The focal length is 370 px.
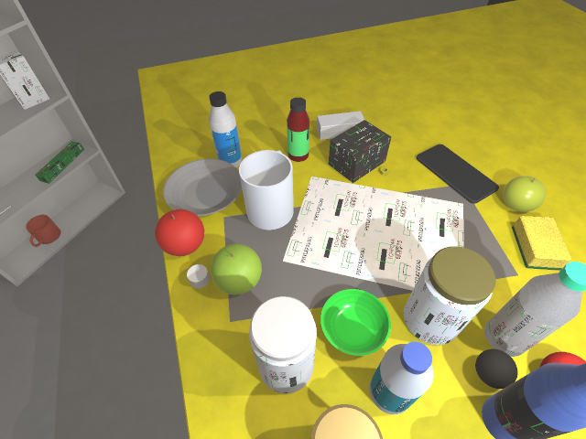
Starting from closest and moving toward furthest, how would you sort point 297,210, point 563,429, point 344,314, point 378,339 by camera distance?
point 563,429, point 378,339, point 344,314, point 297,210

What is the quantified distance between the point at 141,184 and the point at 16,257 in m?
0.572

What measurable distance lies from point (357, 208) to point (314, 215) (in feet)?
0.275

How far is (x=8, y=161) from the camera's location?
135.9cm

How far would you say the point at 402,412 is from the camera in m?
0.481

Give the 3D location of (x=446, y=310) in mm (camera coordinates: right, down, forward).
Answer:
(187, 111, 448)

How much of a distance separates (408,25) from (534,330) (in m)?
1.031

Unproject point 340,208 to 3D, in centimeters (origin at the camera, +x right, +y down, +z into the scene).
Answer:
(8.9, -2.0, 69.6)

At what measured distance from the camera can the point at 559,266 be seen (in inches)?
23.50

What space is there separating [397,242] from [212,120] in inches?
15.93

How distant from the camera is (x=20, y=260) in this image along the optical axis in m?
1.476

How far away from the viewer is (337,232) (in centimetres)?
66.2

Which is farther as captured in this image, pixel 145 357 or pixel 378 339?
pixel 145 357

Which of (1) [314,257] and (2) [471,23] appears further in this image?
(2) [471,23]

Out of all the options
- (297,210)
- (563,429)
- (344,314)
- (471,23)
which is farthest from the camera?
(471,23)

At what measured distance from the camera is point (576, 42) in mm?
1070

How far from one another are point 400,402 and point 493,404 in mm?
124

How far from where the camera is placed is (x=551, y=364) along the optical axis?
375 millimetres

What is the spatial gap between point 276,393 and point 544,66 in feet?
3.541

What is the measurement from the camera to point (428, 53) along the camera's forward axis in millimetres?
1047

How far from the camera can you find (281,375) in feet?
1.392

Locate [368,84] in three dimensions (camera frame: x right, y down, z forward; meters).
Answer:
(0.197, -0.352, 0.955)
